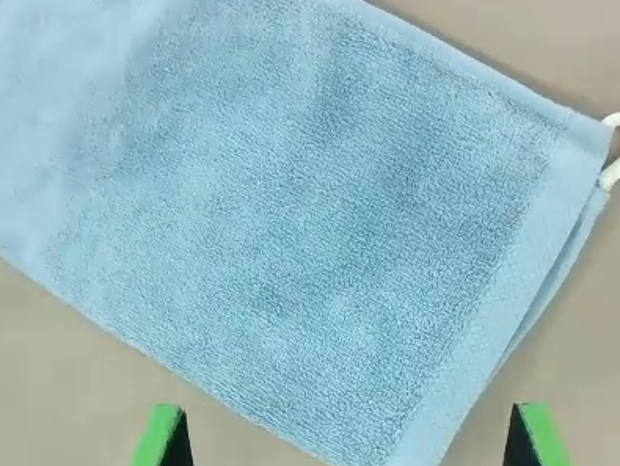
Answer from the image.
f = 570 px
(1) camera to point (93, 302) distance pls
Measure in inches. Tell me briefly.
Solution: 10.1 in, roughly.
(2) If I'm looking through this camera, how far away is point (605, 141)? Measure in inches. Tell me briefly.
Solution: Somewhere near 7.7 in.
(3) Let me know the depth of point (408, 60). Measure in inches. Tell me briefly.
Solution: Somewhere near 8.2 in.
